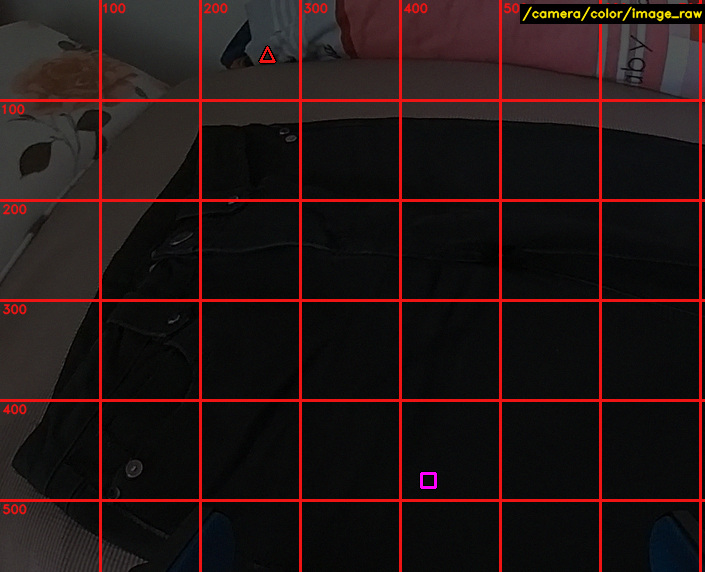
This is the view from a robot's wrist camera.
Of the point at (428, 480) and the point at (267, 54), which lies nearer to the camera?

point at (428, 480)

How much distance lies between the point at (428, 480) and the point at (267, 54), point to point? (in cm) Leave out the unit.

58

